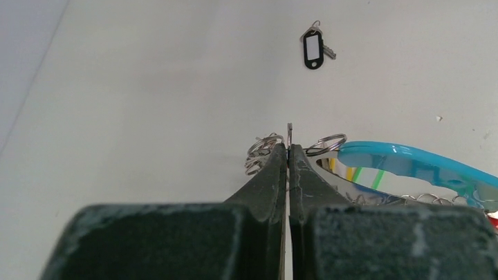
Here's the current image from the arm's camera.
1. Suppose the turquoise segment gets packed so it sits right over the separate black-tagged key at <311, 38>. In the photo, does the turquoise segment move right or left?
left
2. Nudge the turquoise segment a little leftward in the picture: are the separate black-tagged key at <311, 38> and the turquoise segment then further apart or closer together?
closer together
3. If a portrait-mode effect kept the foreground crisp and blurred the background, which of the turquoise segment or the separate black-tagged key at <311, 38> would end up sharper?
the turquoise segment
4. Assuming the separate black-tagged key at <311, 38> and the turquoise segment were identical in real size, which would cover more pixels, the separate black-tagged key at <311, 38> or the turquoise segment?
the turquoise segment
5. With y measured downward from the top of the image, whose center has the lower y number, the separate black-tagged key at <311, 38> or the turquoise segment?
the separate black-tagged key
